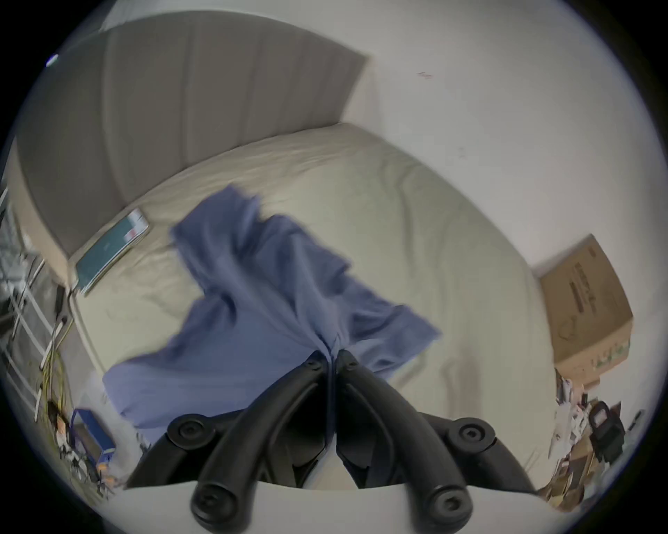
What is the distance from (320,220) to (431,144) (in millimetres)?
783

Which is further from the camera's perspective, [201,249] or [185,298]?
[201,249]

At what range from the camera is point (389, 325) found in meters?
0.274

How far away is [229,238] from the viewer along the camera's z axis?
0.259 metres

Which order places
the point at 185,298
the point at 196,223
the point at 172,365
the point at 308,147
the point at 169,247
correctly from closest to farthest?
1. the point at 172,365
2. the point at 185,298
3. the point at 169,247
4. the point at 196,223
5. the point at 308,147

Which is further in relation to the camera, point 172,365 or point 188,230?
point 188,230

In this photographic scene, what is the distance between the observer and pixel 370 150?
67.6 centimetres

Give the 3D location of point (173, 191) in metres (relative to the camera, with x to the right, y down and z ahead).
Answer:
(-0.311, -0.148, 0.282)

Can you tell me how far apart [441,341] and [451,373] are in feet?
0.201

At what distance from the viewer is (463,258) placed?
47.4cm

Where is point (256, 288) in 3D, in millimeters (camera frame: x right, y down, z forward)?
(-97, 26, 233)

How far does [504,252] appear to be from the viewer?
0.669 metres

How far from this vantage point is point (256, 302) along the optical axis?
22.4 centimetres

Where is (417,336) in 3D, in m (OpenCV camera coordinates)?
(0.130, 0.107, 0.282)

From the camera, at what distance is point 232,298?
21.9 centimetres

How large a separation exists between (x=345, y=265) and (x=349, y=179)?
0.918 ft

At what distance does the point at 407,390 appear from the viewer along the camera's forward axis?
0.767 ft

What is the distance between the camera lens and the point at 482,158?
64.9 cm

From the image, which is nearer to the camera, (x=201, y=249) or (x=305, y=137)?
(x=201, y=249)

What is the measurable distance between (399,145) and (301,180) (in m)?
0.688

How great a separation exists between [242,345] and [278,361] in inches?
1.80

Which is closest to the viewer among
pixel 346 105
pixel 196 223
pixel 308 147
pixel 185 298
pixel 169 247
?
pixel 185 298

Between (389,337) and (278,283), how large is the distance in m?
0.172
